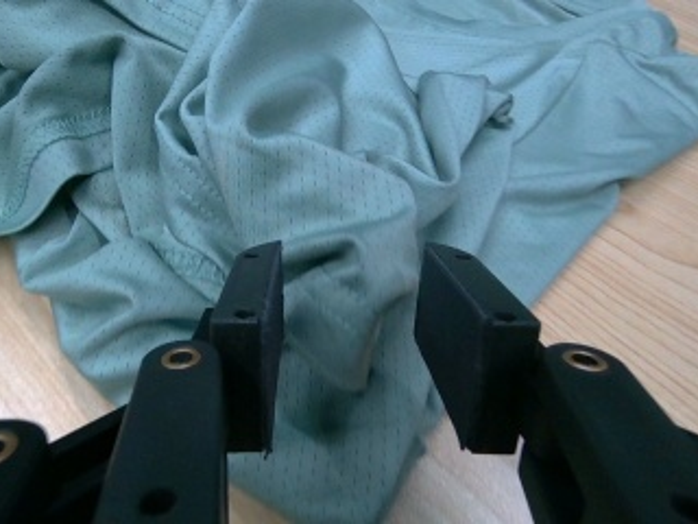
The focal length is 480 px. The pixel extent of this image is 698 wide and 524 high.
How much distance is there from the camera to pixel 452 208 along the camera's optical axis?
0.554ft

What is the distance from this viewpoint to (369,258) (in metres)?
0.101

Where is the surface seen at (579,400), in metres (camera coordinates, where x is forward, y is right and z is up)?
(0.062, 0.029, -0.017)

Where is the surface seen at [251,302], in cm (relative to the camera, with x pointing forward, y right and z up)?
(7.6, -1.6, -0.7)

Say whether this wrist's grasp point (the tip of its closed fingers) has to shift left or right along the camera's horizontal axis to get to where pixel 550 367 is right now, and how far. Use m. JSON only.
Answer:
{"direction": "right", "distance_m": 0.030}

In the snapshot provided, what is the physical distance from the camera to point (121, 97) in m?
0.142

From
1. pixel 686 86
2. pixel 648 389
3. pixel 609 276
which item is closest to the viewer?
pixel 648 389

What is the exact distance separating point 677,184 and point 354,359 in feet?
0.541

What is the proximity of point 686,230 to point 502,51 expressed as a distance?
11.2 centimetres

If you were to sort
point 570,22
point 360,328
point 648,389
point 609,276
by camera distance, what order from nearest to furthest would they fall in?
1. point 360,328
2. point 648,389
3. point 609,276
4. point 570,22

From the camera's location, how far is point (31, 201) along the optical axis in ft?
0.437

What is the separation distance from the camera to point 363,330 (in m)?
0.102

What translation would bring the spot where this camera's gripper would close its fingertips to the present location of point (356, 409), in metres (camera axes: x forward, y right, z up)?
(0.008, 0.004, -0.031)

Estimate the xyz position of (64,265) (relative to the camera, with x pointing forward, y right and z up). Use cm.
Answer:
(12.5, -8.0, -0.1)

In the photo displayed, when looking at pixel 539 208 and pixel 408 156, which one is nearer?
pixel 408 156

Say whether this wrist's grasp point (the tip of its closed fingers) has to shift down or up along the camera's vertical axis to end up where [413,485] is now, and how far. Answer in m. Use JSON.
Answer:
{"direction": "down", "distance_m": 0.050}

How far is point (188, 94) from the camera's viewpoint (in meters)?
0.146

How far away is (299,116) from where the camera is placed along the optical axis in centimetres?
15.0

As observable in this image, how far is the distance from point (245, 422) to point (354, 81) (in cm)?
12.7

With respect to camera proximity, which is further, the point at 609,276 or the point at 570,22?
the point at 570,22

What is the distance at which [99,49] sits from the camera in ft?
0.480

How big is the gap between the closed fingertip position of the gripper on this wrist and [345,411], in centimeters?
3.2

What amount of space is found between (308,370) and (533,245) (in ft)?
0.328

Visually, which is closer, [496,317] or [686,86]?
[496,317]

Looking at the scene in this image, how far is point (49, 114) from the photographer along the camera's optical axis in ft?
0.453

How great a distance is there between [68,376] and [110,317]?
2.4 cm

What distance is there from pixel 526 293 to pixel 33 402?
14.8cm
